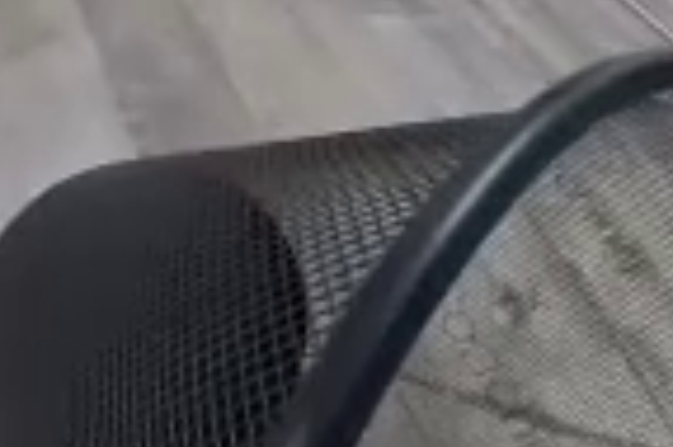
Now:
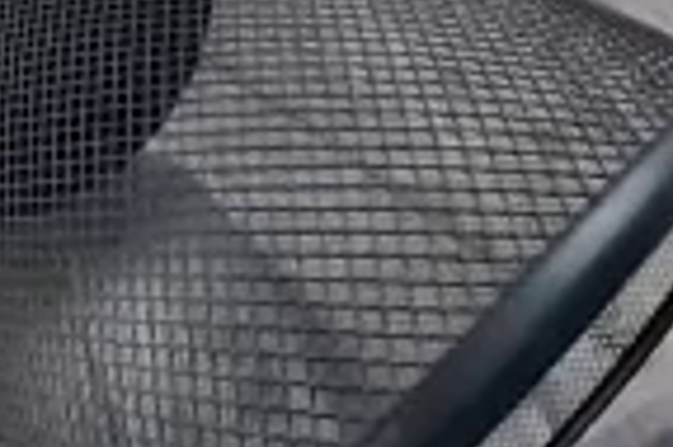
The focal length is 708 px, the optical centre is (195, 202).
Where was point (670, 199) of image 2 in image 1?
moved
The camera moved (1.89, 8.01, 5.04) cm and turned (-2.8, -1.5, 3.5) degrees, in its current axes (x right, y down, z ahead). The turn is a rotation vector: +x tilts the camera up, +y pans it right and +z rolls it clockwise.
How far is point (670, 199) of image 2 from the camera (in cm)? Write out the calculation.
Same point in image 1: it moved, so can't triangulate
Estimated depth ≈ 8.9 cm
